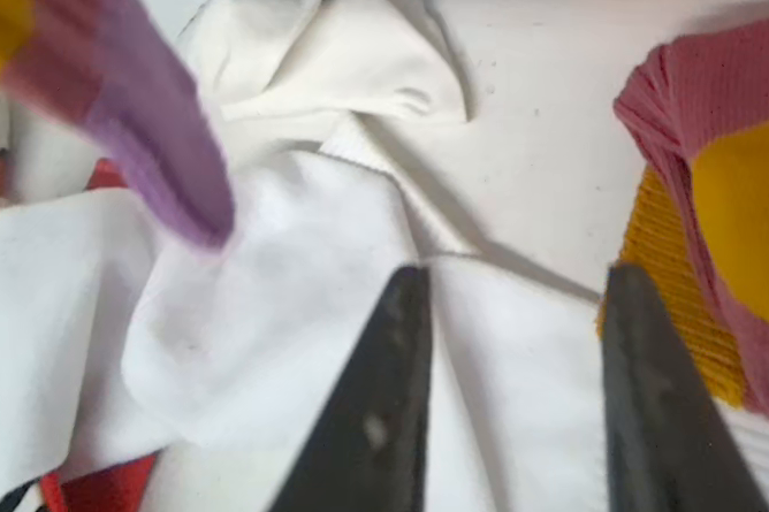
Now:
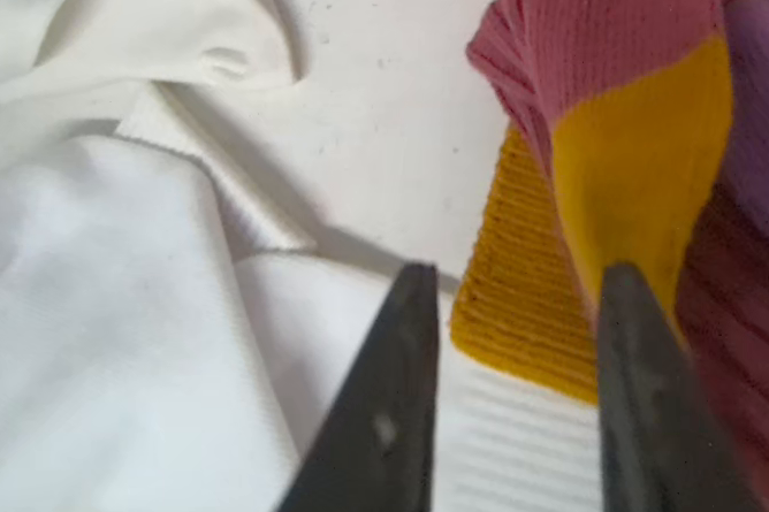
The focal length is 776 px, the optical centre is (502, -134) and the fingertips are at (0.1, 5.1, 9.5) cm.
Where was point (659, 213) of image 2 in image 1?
out of view
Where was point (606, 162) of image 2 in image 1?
[738, 180]
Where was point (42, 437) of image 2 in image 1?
[270, 375]
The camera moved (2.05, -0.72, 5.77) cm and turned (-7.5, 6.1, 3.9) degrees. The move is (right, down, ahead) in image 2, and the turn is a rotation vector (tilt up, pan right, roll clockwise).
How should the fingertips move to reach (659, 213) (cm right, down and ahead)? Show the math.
Match in image 1: out of view, so can't triangulate
Depth by eye ≈ 11.4 cm
Right of the camera ≈ 2.3 cm
Down from the camera ≈ 4.8 cm
Offset = (right, down, depth) - fingertips = (2.3, 4.8, 11.4) - (0.1, 5.1, 9.5) = (2.2, -0.3, 1.9) cm
Between the fingers? no
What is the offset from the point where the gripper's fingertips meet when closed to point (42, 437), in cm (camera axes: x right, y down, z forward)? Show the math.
Match in image 1: (270, 375)
Lens distortion: small
Without the rotation = (270, 375) rotated by (7.5, -6.1, -3.9) degrees = (229, 271)
Disparity in x = 229 - 42 = 187 px
Pixels from centre = 229 - 502 = -273 px
Depth = (focal length · move right - pixels from centre · move ahead) / disparity = (776 · 2.05 - (-273) · 5.77) / 187 = (1590.8 - (-1575.21)) / 187 = 3166.01 / 187 = 16.9 cm
Right of the camera ≈ -10.1 cm
Down from the camera ≈ 11.6 cm
Offset = (right, down, depth) - fingertips = (-10.1, 11.6, 16.9) - (0.1, 5.1, 9.5) = (-10.2, 6.5, 7.4) cm
Between the fingers? no
